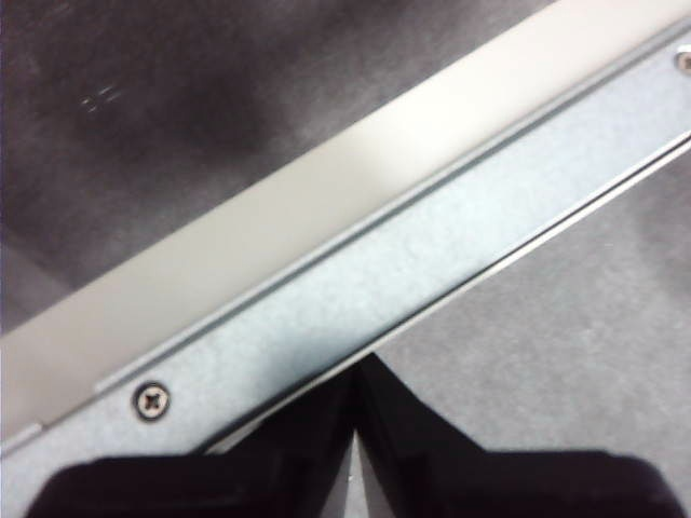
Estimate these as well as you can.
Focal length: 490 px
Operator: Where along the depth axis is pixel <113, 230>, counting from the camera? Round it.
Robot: about 18 cm
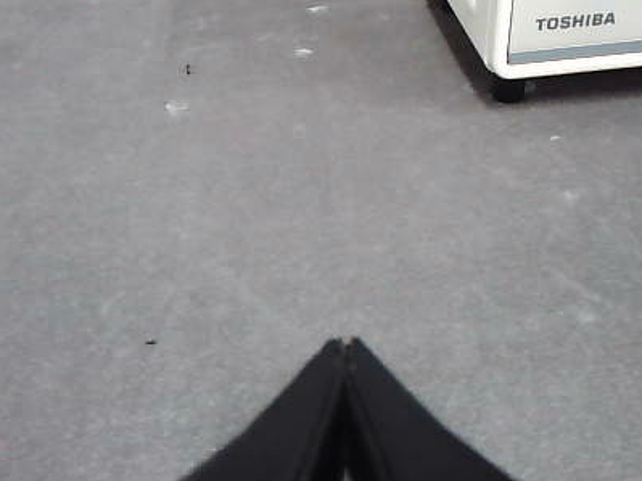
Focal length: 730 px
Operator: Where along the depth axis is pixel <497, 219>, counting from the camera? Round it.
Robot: about 33 cm
